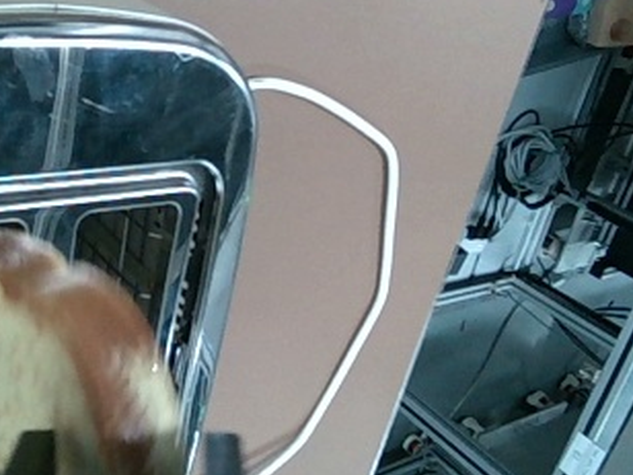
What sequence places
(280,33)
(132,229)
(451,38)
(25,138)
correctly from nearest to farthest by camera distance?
1. (25,138)
2. (132,229)
3. (280,33)
4. (451,38)

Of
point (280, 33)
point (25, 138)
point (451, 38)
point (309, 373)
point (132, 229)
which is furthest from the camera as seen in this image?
point (309, 373)

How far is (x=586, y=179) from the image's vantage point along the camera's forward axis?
2272 mm

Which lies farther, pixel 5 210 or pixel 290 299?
pixel 290 299

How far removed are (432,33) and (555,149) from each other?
64.81 inches

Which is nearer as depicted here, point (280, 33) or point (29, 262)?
point (29, 262)

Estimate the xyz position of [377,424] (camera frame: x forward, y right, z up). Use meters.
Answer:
(0.795, 0.055, -0.179)

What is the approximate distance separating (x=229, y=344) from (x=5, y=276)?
42.9cm

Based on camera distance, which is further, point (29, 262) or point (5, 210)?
point (5, 210)

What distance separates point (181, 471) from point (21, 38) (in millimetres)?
112

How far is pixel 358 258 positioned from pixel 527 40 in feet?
0.720

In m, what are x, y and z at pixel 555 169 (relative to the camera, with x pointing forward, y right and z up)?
(2.194, 0.615, 0.182)

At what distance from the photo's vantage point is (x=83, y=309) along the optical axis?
16.0 cm

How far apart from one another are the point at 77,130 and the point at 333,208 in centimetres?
39.4

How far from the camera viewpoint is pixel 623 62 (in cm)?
214.3

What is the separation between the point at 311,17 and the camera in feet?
1.626

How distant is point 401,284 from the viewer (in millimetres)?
707

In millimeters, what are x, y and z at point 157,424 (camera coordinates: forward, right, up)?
(156, -31, -37)

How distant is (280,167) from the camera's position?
0.540m

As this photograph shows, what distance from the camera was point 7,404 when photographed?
0.175 m

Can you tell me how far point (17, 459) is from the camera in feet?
0.462

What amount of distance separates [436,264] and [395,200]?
0.109 metres

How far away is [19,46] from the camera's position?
19.0 cm
